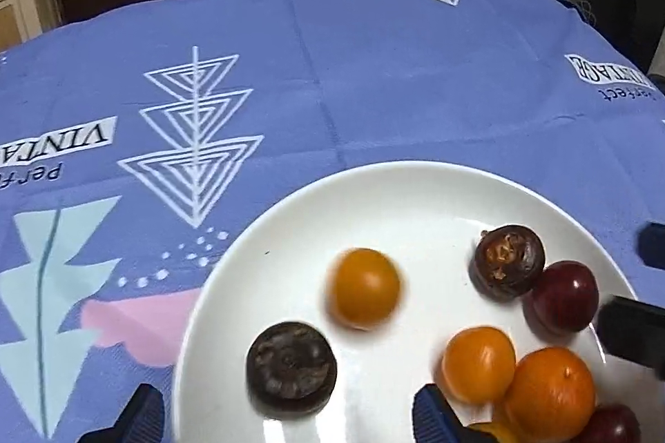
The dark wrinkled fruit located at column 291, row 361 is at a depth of 18 centimetres.
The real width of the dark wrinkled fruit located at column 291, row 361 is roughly 4 centimetres.
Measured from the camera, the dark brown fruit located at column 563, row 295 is 18 centimetres away.
